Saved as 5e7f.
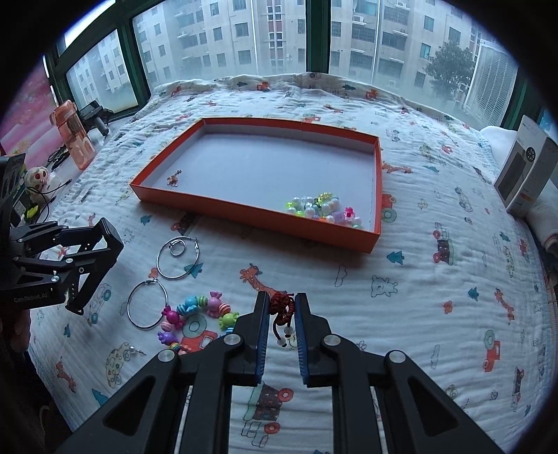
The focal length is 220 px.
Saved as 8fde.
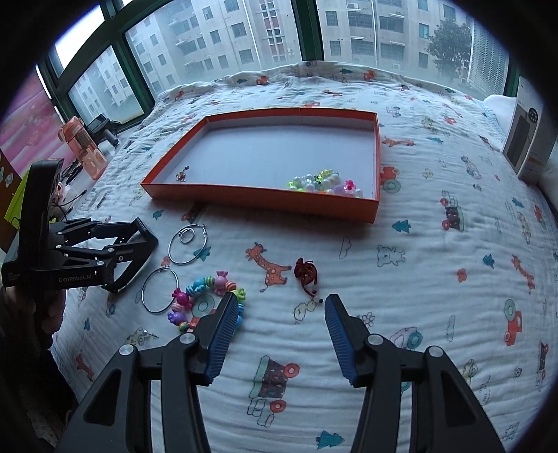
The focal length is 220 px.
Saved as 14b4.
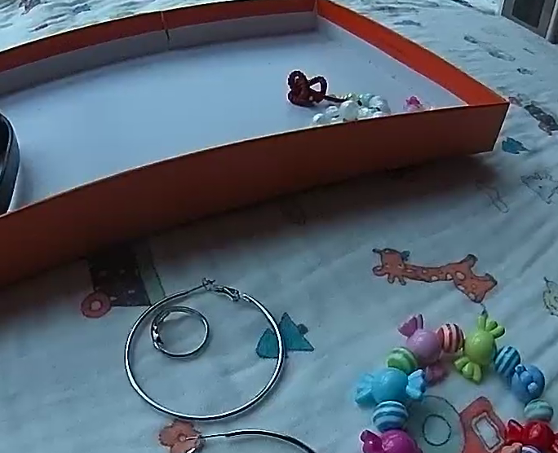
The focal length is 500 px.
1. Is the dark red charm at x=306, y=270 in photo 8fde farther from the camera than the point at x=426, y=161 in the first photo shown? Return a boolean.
False
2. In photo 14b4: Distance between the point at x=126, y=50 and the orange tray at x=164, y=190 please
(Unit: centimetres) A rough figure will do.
19 centimeters.
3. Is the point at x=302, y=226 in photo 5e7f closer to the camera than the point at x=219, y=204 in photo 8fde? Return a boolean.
True
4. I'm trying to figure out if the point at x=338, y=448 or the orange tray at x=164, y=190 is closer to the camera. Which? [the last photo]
The point at x=338, y=448.
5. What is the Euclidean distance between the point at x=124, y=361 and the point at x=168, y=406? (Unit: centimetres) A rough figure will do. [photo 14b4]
2 centimeters.
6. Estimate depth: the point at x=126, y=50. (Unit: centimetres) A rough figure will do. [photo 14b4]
31 centimeters.
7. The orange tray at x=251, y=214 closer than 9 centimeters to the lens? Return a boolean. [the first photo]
False
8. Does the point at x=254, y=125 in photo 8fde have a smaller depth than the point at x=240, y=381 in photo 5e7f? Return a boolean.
False
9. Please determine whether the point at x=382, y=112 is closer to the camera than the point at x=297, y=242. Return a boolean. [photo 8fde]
False
